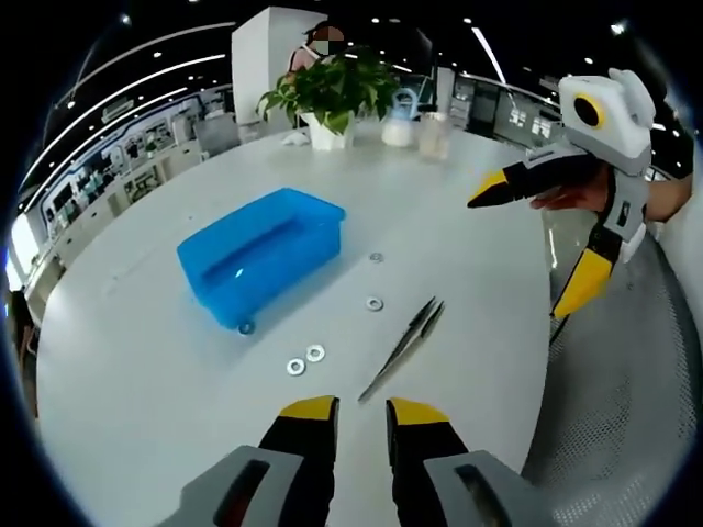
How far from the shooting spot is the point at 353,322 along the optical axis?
21.0 cm

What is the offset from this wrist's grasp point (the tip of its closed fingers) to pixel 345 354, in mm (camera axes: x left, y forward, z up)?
(20, 73, 0)

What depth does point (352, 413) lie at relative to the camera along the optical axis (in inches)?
6.07

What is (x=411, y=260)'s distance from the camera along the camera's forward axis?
0.27m

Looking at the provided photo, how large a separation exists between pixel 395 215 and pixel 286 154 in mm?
499

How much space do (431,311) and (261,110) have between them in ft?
2.26

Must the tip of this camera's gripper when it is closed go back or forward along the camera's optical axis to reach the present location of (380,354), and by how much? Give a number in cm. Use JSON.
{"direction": "forward", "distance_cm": 7.3}

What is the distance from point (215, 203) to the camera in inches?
15.44

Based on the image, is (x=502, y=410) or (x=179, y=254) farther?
(x=179, y=254)

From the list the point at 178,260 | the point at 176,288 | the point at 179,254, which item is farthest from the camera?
the point at 178,260

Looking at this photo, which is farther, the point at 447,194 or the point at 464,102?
the point at 464,102

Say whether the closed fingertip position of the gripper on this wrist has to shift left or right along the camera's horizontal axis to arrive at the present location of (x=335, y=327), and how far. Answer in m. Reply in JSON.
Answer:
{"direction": "left", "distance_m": 0.030}

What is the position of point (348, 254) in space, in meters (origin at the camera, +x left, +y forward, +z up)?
(0.019, 0.276, 0.037)

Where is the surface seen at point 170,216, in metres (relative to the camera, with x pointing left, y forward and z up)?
(0.442, 0.374, 0.155)

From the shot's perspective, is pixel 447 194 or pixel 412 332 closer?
pixel 412 332

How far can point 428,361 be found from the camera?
0.602 ft

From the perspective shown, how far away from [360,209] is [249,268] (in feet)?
0.72

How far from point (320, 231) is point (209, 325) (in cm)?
15.4

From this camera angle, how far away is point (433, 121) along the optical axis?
44.8 centimetres

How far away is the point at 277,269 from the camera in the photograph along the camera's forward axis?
0.681ft

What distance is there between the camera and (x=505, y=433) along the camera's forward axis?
0.13 m

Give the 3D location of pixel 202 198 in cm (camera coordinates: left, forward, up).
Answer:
(38.3, 42.2, 20.5)

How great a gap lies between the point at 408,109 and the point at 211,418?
0.82 meters

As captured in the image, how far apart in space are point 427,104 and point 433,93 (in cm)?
12.0

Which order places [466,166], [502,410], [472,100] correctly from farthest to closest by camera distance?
[472,100] > [466,166] > [502,410]

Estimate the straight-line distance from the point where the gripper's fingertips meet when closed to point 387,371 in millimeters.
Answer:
66

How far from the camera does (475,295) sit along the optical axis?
0.767 ft
